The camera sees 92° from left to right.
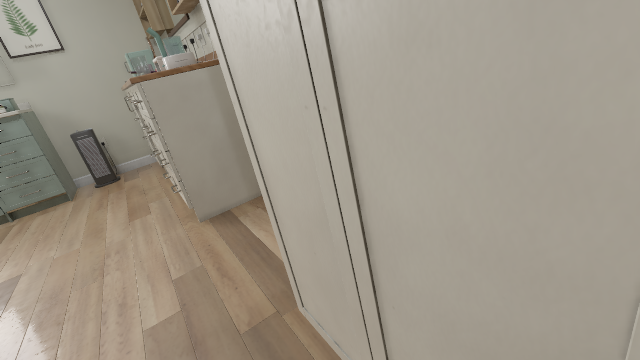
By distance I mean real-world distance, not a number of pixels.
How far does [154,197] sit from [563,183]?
8.897 ft

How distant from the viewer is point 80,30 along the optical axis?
3.02 metres

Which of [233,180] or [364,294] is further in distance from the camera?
[233,180]

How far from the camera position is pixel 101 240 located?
1937 mm

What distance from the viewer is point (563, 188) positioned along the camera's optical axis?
0.693 feet

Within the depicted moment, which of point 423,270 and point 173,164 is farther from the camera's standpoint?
point 173,164

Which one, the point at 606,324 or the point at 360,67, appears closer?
the point at 606,324

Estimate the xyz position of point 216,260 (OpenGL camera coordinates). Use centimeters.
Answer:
(-48.7, -37.8, -145.3)

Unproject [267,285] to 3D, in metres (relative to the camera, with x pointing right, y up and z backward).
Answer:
(-0.206, -0.415, -1.215)

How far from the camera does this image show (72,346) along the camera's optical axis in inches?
44.79

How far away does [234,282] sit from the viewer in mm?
1276

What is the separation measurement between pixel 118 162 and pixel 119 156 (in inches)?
2.69

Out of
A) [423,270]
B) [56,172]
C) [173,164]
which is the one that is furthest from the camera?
[56,172]

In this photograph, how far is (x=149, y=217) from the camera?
2112mm

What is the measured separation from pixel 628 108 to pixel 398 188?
0.21m

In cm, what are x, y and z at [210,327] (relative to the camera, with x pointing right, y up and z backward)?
(-38.2, -51.4, -107.8)

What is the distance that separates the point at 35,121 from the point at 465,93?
3.84 m

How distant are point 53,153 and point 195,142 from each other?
2.23 metres

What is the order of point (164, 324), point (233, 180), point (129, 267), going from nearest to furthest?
point (164, 324) < point (129, 267) < point (233, 180)

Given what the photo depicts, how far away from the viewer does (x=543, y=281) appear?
25.0 cm

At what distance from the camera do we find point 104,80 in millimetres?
3212

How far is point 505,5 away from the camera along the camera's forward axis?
0.20 meters

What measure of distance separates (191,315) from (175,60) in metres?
1.32
